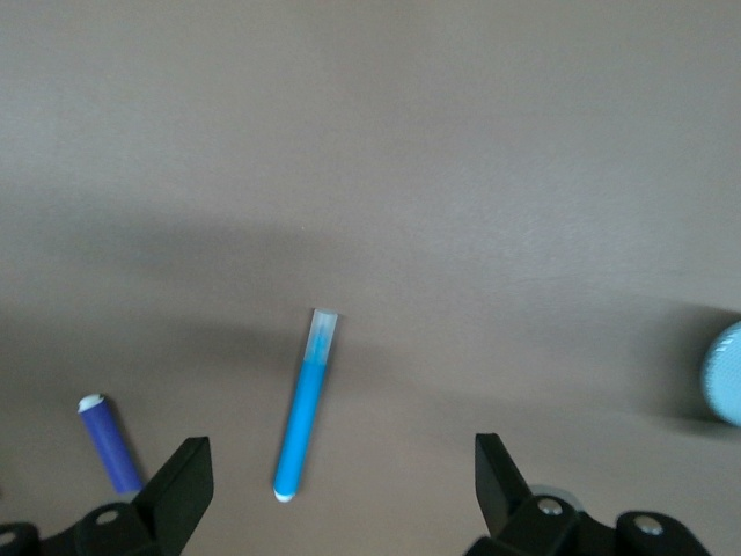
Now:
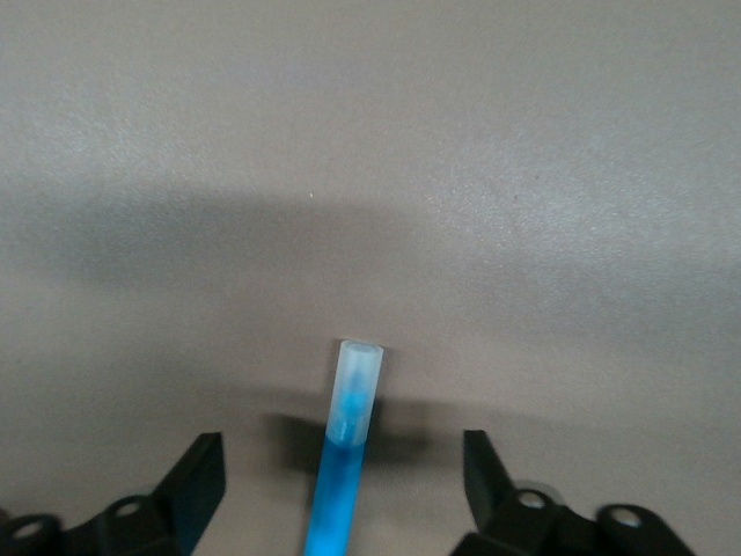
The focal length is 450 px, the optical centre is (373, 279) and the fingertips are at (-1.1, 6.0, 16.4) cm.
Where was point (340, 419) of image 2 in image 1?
[311, 350]
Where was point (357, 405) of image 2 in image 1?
[322, 344]
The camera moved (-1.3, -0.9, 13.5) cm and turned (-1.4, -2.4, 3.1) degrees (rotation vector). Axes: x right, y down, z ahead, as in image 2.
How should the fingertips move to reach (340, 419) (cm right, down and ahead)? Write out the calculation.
Same point in image 1: (311, 350)
Lens distortion: small
Without the rotation = (311, 350) rotated by (1.4, 2.4, -3.1) degrees = (334, 341)
Parallax in y = 341 - 419 = -78 px
Pixels from centre = 341 - 279 = 62 px
Depth = (focal length * move down - pixels from centre * move ahead) / parallax = (450 * (-0.9) - 62 * 13.5) / (-78) = (-405 - 837) / (-78) = -1242 / (-78) = 15.9 cm
Right of the camera = (x - centre x) * depth / focal length = (340 - 373) * 15.9 / 450 = -1.2 cm
Down from the camera = (y - centre y) * depth / focal length = (419 - 279) * 15.9 / 450 = 4.9 cm
From the fingertips = (right, down, depth) - fingertips = (-1.2, 4.9, 15.9) - (-1.1, 6.0, 16.4) = (-0.1, -1.1, -0.5) cm
Between the fingers? maybe
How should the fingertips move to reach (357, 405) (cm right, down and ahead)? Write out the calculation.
Same point in image 1: (322, 344)
Lens distortion: small
Without the rotation = (322, 344) rotated by (1.4, 2.4, -3.1) degrees = (344, 335)
Parallax in y = 335 - 405 = -70 px
Pixels from centre = 335 - 279 = 56 px
Depth = (focal length * move down - pixels from centre * move ahead) / parallax = (450 * (-0.9) - 56 * 13.5) / (-70) = (-405 - 756) / (-70) = -1161 / (-70) = 16.6 cm
Right of the camera = (x - centre x) * depth / focal length = (357 - 373) * 16.6 / 450 = -0.6 cm
Down from the camera = (y - centre y) * depth / focal length = (405 - 279) * 16.6 / 450 = 4.6 cm
From the fingertips = (right, down, depth) - fingertips = (-0.6, 4.6, 16.6) - (-1.1, 6.0, 16.4) = (0.5, -1.4, 0.2) cm
Between the fingers? maybe
